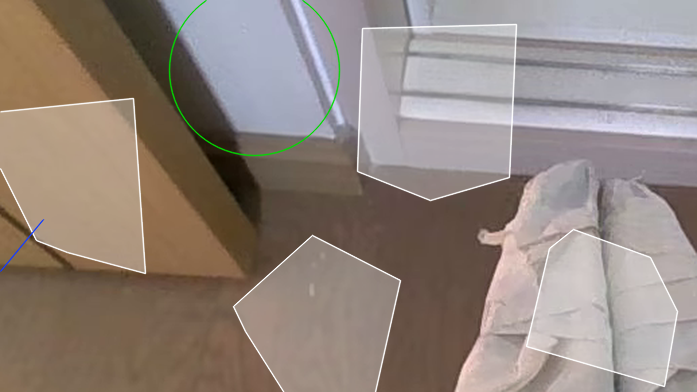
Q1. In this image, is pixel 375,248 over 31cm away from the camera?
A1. yep

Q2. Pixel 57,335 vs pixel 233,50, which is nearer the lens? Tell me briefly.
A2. Pixel 233,50 is the nearer one.

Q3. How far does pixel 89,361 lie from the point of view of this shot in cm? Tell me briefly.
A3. Around 76.1cm.

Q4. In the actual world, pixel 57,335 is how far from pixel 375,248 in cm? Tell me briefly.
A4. My estimate is 27.4cm.

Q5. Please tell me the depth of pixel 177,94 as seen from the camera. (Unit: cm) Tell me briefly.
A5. About 70.5cm from the camera.

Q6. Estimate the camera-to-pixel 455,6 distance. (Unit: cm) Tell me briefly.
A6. The camera is 78.8cm from pixel 455,6.

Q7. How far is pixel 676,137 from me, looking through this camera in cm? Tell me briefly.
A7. 70.2cm, roughly.

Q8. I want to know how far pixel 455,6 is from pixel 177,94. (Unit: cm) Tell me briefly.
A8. Approximately 25.6cm.

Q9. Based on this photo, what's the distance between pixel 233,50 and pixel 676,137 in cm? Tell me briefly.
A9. It comes to 36.0cm.

